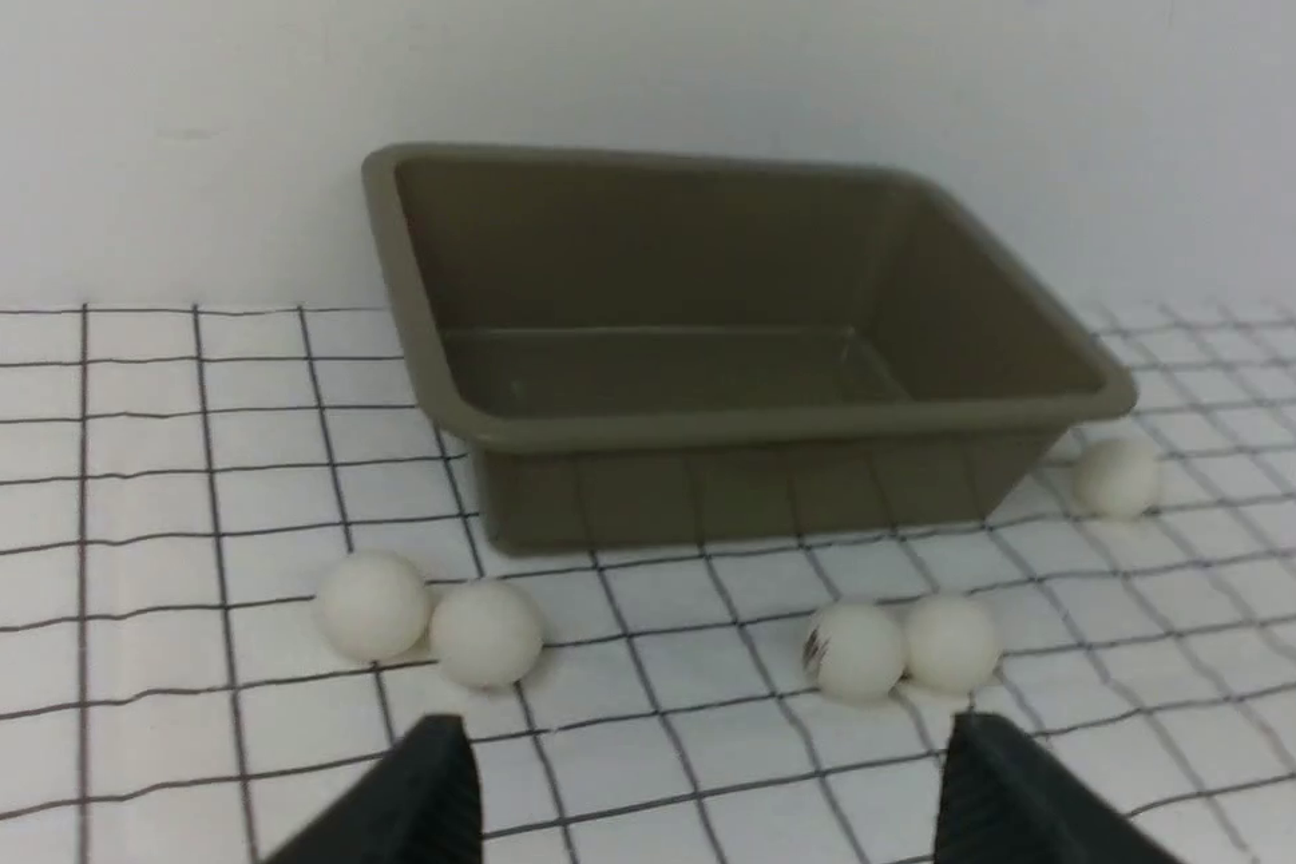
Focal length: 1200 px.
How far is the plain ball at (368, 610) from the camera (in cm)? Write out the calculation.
Real span ~ 4.1 cm
Edges: (332, 646), (413, 566)
Span in the image = sqrt((413 - 332)**2 + (646 - 566)**2) = 114 px
Distance from the camera = focal length * real span / span in the image = 1200 * 4.1 / 114 = 43.2 cm
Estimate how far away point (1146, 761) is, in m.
0.483
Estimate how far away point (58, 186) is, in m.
0.534
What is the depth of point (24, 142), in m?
0.517
